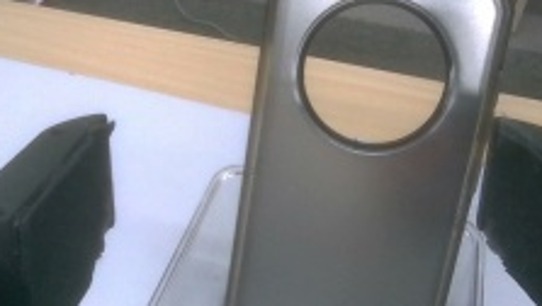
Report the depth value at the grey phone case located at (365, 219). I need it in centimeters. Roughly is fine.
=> approx. 20 cm
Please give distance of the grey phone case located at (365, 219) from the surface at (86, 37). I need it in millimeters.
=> approx. 326 mm
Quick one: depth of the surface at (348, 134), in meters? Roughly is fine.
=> approx. 0.34 m
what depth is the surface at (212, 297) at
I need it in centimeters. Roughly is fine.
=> approx. 25 cm
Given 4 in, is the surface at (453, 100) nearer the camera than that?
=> no
